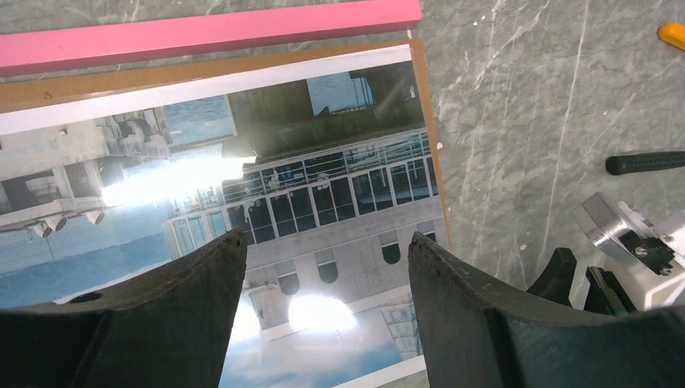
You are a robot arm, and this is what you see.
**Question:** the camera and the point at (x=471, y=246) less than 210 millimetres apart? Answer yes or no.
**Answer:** no

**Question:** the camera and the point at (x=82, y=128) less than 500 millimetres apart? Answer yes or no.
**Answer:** yes

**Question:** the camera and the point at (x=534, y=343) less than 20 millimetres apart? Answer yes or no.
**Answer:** no

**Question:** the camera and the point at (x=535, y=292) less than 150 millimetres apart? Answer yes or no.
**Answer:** no

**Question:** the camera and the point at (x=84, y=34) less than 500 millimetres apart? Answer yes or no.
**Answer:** yes

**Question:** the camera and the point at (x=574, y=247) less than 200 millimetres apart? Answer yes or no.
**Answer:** no

